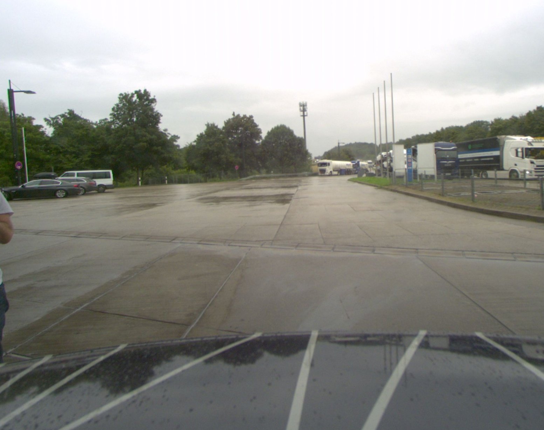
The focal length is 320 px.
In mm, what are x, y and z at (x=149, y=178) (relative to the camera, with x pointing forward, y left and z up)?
(59147, 21082, 6647)

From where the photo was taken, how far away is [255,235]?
27.6 ft

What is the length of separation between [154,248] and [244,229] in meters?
2.38

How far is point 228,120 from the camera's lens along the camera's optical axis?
6298 centimetres

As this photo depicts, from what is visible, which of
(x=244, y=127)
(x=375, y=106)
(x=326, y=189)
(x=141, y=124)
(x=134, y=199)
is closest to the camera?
(x=134, y=199)

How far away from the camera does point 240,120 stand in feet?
191

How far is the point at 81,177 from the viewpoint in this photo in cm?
2933

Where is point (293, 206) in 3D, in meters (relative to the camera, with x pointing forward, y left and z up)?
(13.90, -0.98, 0.37)

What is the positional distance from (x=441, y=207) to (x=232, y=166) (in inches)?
1871

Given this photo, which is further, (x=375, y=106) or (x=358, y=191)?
(x=375, y=106)

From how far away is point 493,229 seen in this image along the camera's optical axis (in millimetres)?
7475

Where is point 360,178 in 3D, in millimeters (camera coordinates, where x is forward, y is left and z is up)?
(35006, -10041, 4028)

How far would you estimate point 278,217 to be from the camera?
11.2m

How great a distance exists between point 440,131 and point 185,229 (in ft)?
255

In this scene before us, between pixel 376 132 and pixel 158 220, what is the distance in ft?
95.5

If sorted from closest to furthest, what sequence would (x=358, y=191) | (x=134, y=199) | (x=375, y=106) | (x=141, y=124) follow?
(x=358, y=191), (x=134, y=199), (x=375, y=106), (x=141, y=124)

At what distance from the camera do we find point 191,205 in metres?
16.3

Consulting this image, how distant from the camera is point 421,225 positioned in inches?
333

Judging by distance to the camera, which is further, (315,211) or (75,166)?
(75,166)

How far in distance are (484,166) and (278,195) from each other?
22148 mm

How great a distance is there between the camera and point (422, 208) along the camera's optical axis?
461 inches

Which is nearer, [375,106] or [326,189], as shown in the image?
[326,189]

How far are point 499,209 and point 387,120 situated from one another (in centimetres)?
2236
